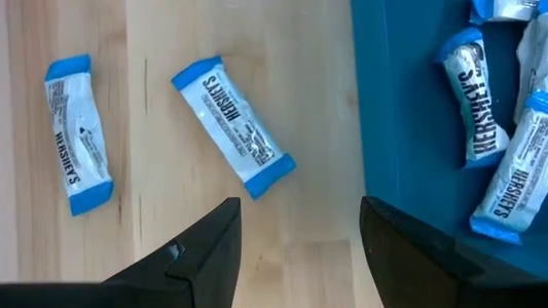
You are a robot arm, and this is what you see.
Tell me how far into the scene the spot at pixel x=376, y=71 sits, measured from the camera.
21.9 cm
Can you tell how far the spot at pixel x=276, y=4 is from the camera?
22.2 cm
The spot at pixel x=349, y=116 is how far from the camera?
21.6 cm
